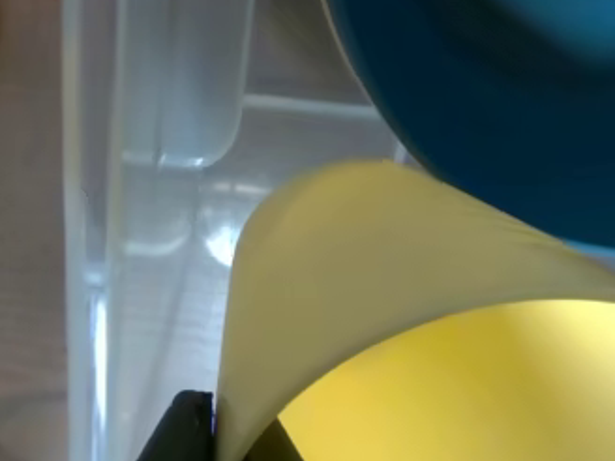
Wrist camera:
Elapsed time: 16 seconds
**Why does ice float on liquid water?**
Ice floats because it is less dense than liquid water.

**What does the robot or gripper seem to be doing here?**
It seems to be handling a yellow object over or near a clear plastic container.

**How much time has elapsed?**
16 seconds have elapsed.

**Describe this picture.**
A close-up view shows a shiny yellow curved object and a round blue object by a clear plastic container on a brown surface, with a dark shape at the bottom edge.

**distance camera point (104, 398)**
Approx. 28.0 cm.

